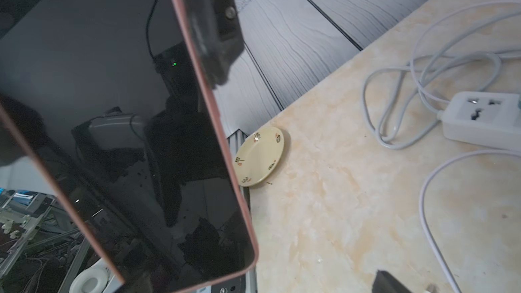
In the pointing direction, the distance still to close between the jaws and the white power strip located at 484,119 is 17 centimetres.
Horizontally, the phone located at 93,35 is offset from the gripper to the left.
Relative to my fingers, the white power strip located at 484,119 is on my right.
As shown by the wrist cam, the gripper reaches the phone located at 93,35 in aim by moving up.
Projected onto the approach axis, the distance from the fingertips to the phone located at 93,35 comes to 2 centimetres.
